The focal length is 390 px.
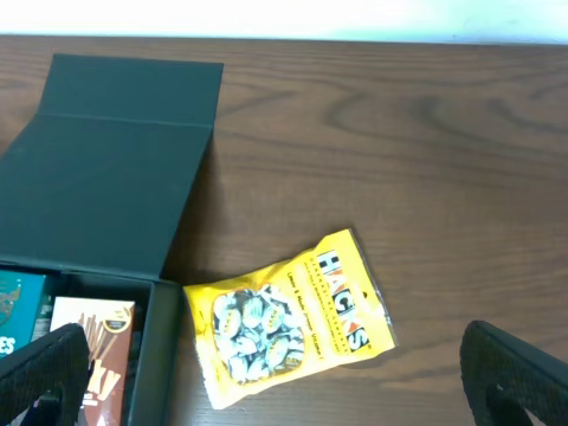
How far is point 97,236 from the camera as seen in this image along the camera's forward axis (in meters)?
0.311

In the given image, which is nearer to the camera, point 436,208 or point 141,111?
point 436,208

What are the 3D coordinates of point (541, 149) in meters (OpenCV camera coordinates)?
(0.256, -0.063, 0.389)

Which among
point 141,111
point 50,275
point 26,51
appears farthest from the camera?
point 26,51

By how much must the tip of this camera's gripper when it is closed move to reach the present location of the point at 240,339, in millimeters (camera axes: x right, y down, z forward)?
(-34, 75, 236)

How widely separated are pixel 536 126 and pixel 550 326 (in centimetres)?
19.5

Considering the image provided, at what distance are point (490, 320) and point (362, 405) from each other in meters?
0.139

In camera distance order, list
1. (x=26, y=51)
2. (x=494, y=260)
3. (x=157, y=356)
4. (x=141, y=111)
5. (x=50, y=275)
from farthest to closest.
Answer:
(x=26, y=51)
(x=141, y=111)
(x=494, y=260)
(x=50, y=275)
(x=157, y=356)

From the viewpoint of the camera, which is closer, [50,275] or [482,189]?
[50,275]

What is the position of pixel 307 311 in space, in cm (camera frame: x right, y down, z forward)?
(2.0, 8.6, 33.5)

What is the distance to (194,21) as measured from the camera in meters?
0.420

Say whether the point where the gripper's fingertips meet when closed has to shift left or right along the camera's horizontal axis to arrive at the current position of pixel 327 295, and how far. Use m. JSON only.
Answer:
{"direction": "right", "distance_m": 0.042}

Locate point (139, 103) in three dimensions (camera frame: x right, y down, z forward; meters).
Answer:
(-0.159, -0.120, 0.412)

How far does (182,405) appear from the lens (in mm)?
343

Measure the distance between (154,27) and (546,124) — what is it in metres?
0.432

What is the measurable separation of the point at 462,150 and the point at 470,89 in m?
0.071

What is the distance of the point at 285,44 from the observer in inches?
16.79

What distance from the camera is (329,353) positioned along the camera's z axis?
330 millimetres

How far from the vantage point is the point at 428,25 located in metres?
0.409

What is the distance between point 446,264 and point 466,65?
21.5 centimetres

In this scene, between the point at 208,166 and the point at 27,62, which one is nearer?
the point at 208,166

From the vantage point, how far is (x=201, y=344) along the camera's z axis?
0.337 metres

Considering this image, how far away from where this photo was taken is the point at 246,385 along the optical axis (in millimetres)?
326

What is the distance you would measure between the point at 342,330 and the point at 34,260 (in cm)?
26.0

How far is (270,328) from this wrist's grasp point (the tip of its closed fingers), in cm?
25.0

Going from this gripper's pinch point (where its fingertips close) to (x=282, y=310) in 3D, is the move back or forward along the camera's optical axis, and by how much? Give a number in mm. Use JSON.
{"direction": "forward", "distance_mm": 243}

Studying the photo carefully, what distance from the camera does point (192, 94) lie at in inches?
16.28
